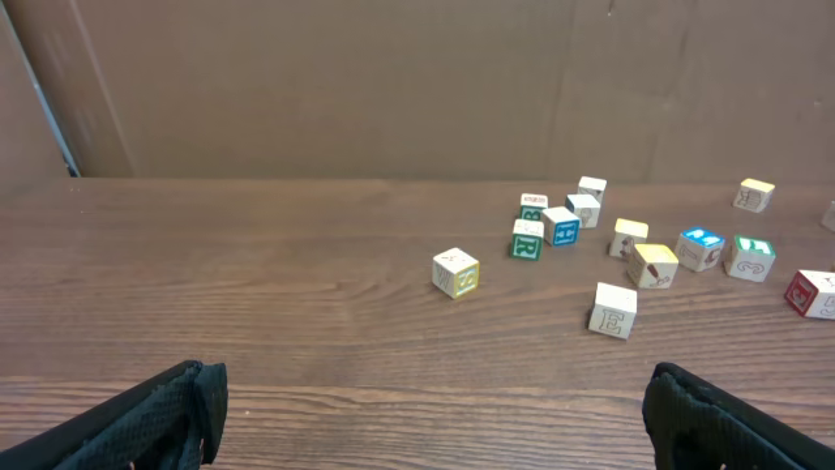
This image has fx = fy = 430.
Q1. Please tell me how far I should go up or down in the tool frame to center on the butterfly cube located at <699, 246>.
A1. Down by 11.6 centimetres.

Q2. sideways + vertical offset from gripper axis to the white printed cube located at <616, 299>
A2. Right by 15.7 centimetres / down by 12.1 centimetres.

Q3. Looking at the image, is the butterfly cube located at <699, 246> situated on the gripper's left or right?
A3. Right.

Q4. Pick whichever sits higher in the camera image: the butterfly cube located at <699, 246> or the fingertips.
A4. The butterfly cube located at <699, 246>.

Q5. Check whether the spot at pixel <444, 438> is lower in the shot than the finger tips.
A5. Yes.

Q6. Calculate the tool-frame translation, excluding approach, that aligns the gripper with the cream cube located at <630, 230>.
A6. Right by 21.6 centimetres / down by 11.2 centimetres.

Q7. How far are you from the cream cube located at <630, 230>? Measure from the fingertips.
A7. 40.1 centimetres.

